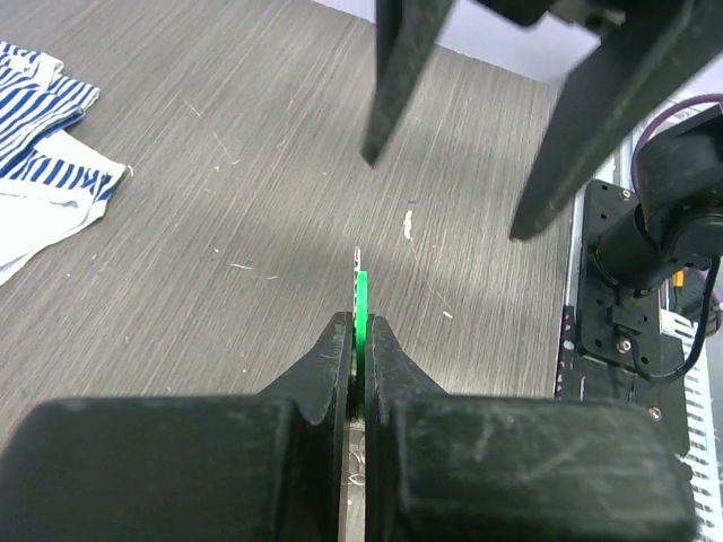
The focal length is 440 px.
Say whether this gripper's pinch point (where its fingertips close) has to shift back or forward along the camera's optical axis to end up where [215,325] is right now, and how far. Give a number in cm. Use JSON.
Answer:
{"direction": "forward", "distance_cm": 17.8}

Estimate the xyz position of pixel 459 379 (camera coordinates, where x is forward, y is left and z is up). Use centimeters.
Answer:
(33.6, -7.4, -8.1)

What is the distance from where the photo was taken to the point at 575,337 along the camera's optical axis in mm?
368

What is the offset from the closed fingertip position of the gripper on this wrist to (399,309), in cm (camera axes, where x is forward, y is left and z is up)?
(20.8, -3.3, -1.3)

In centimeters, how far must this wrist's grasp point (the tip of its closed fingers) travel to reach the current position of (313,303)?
20.3

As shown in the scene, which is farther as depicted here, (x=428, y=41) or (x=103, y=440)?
(x=428, y=41)

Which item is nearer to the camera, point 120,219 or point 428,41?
point 428,41

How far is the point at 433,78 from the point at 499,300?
28.5 cm

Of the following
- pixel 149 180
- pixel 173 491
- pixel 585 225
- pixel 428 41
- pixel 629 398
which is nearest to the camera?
pixel 173 491

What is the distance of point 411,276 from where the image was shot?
1.229 feet

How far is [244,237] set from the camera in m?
0.37

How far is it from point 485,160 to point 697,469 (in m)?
0.32

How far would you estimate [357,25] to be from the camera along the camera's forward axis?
1.764 feet

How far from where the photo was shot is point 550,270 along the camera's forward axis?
1.316ft

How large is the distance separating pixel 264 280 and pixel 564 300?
0.26 meters

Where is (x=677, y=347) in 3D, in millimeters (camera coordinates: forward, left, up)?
(376, -271, -64)

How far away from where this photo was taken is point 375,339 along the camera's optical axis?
0.12 m

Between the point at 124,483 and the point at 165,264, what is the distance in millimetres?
343

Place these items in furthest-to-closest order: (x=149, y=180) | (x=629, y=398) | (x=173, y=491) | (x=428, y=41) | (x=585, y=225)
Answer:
(x=585, y=225), (x=149, y=180), (x=629, y=398), (x=428, y=41), (x=173, y=491)

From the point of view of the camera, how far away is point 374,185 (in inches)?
16.40

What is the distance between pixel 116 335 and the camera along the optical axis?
1.024 ft

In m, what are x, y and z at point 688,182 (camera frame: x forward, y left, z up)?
(0.288, -0.215, 0.060)

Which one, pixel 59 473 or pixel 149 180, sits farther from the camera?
pixel 149 180

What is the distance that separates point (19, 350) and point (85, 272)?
0.220 feet

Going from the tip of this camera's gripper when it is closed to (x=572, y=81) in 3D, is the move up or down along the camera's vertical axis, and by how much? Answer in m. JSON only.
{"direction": "up", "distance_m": 0.081}

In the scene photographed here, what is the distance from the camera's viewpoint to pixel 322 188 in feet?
1.33

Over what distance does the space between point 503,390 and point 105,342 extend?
293 millimetres
